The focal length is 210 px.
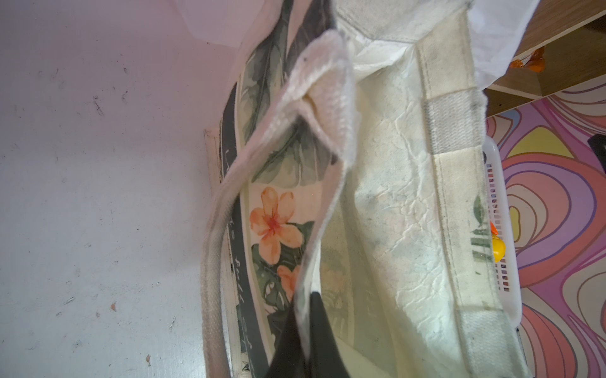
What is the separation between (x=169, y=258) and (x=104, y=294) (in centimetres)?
6.1

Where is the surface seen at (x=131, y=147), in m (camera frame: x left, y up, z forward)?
(0.198, 0.041, 0.241)

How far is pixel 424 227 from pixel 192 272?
256 mm

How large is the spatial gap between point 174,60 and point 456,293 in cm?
39.4

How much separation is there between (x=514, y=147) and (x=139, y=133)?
0.832 meters

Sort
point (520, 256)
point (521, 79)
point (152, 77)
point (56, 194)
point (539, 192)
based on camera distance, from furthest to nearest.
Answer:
point (520, 256) → point (539, 192) → point (521, 79) → point (152, 77) → point (56, 194)

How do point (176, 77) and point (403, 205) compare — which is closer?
point (403, 205)

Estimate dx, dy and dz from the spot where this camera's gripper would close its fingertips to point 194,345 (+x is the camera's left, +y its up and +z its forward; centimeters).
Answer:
(12.7, -12.1, 15.0)

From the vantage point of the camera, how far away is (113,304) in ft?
0.711

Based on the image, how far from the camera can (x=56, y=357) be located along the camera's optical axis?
19.4 centimetres

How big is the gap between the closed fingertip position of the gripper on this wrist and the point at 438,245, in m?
0.144

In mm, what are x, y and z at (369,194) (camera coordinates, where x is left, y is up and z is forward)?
(-57, -7, 189)

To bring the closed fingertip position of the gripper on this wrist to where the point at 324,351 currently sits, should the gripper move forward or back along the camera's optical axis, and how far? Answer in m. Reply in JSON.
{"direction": "back", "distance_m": 0.032}

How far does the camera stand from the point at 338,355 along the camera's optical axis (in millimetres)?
61

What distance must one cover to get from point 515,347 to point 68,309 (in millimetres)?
390

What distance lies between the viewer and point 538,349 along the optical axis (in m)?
0.570

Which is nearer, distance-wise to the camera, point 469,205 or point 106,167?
point 469,205

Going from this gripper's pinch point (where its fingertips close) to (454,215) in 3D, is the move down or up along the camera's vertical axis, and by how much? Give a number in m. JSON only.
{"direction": "up", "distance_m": 0.027}

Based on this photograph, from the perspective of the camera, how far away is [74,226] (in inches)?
8.29

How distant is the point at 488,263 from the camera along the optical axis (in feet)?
0.557

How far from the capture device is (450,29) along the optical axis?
136 mm

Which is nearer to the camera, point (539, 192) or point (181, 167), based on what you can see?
point (181, 167)

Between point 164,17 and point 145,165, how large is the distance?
0.619ft

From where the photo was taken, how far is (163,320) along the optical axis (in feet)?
0.767

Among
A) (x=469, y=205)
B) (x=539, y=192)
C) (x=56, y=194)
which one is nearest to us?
(x=469, y=205)

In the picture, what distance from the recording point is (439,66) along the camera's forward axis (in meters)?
0.147

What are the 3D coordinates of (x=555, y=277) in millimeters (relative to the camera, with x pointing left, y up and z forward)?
(-627, -215, 528)
